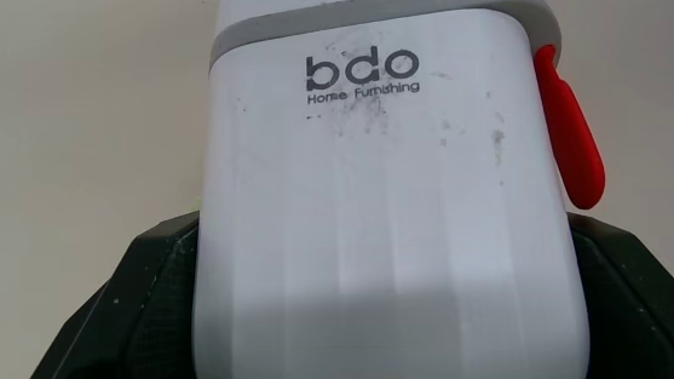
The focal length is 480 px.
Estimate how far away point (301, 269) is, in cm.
6.6
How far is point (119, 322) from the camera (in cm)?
6.2
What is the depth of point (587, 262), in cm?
7.4
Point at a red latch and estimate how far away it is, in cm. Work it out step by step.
Location: (569, 131)
Opposite edges: (542, 48), (594, 205)
Apparent size = sqrt((594 - 542)**2 + (205 - 48)**2) = 165 px
Actual size ~ 3.1 cm
Distance from the camera = focal length * actual size / apparent size = 480 * 3.1 / 165 = 9.0 cm
